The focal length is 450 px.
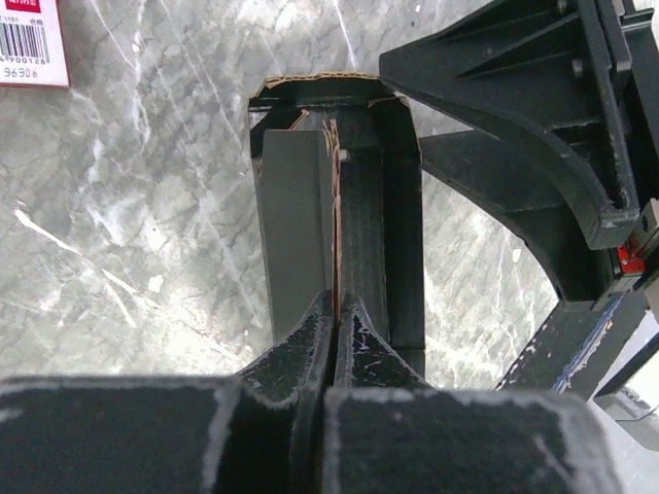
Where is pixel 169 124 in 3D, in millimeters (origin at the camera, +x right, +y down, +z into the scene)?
(-72, -56, 207)

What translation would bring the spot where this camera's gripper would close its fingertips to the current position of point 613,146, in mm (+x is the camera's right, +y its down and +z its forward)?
(79, -48, -25)

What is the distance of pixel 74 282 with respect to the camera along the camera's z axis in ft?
0.675

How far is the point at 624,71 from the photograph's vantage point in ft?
0.434

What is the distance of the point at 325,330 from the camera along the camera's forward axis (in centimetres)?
10.7

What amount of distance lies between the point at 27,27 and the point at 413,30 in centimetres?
18.0

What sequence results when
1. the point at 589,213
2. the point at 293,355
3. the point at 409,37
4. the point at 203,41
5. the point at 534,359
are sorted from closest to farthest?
the point at 293,355 → the point at 589,213 → the point at 203,41 → the point at 409,37 → the point at 534,359

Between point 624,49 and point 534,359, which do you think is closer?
point 624,49

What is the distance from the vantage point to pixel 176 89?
0.205 metres

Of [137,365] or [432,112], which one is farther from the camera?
[432,112]

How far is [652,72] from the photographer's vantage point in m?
0.143

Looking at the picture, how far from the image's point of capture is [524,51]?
0.506ft

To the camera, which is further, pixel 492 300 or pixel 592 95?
pixel 492 300

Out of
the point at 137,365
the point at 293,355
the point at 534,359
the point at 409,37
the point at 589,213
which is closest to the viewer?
the point at 293,355

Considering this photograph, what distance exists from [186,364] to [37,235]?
92 mm

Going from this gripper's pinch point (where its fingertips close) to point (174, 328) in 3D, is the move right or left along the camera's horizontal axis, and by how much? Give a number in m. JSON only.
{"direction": "left", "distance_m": 0.082}

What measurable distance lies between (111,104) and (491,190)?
0.595 feet

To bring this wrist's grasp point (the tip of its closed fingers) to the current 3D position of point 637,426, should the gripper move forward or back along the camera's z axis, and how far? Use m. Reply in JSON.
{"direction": "back", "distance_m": 0.019}

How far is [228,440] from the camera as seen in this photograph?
0.113 feet

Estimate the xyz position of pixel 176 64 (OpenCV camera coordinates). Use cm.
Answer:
(-6.8, -8.1, 20.2)

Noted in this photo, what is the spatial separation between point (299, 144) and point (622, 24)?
0.124 m

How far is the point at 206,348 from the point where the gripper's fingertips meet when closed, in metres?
0.118

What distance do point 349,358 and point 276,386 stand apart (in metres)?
0.019

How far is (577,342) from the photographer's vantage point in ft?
1.240

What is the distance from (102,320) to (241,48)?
14.3 cm

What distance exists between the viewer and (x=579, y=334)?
1.235ft

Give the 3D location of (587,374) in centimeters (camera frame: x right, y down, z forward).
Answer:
(23.6, 11.6, 38.8)
